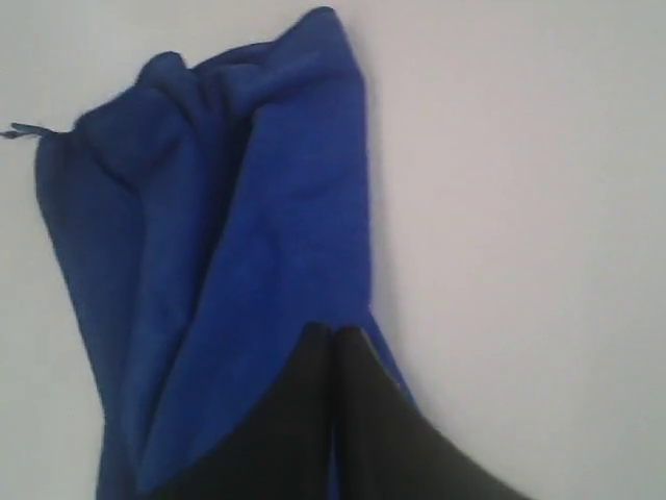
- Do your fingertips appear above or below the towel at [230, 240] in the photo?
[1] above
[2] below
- [2] below
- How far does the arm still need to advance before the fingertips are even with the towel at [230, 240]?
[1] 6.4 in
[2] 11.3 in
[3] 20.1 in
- [1] 6.4 in
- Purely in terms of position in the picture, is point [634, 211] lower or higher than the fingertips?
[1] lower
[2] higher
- [2] higher
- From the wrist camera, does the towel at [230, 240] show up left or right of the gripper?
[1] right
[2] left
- [2] left
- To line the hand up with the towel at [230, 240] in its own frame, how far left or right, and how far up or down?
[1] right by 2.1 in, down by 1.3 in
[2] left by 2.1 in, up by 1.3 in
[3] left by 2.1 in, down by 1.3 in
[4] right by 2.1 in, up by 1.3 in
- [3] left by 2.1 in, down by 1.3 in
